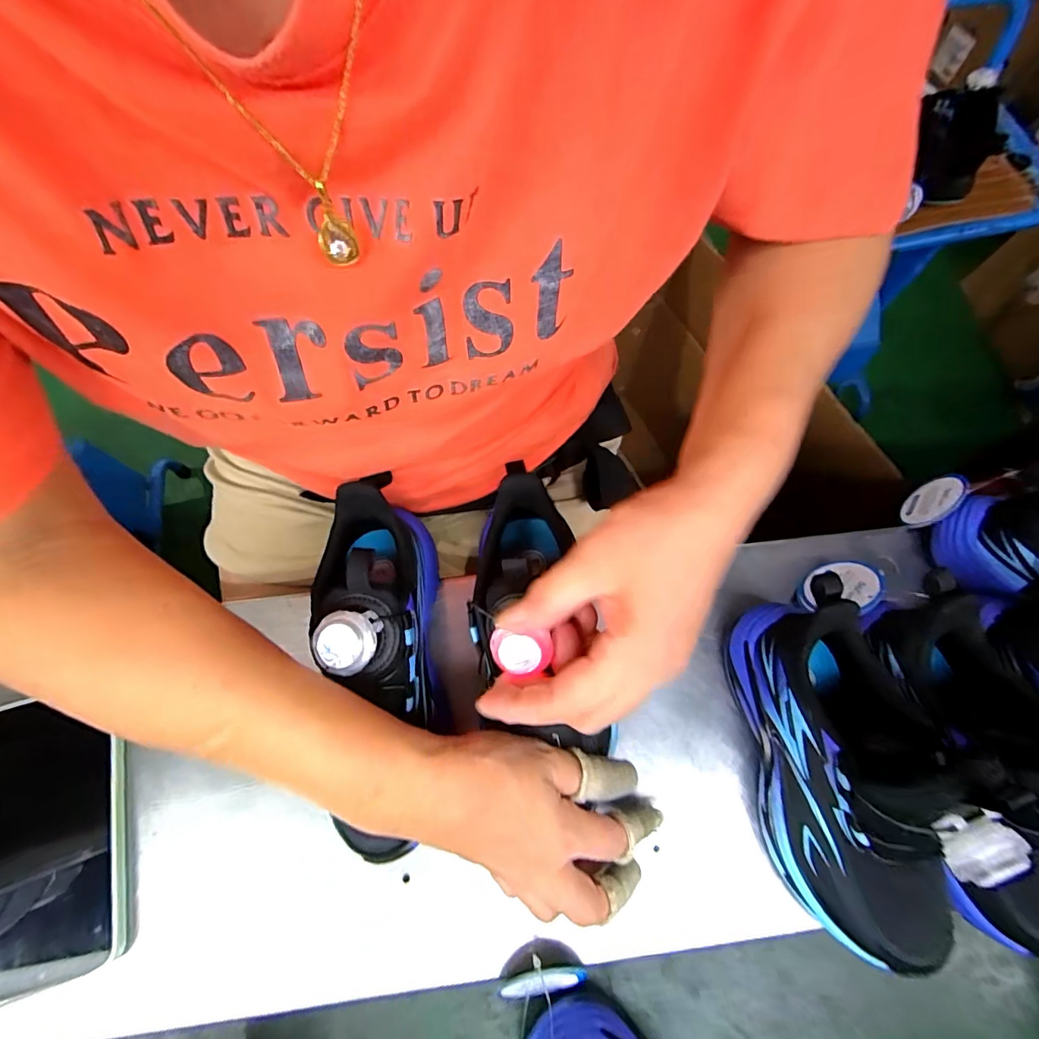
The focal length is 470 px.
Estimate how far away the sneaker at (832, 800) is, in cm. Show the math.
Edge pixels: (758, 605), (940, 969)
Physical size parallel to the image plane ~ 22.7 cm
Size in the image = sqrt((940 - 758)**2 + (969 - 605)**2) = 407 px
Depth = focal length * physical size / size in the image = 470 * 22.7 / 407 = 26.2 cm
